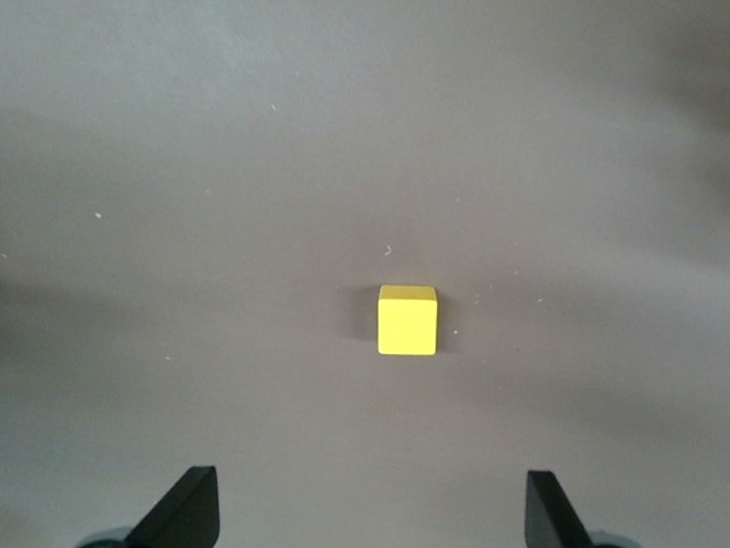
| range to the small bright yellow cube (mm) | 444 |
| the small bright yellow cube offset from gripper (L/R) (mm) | 9 right |
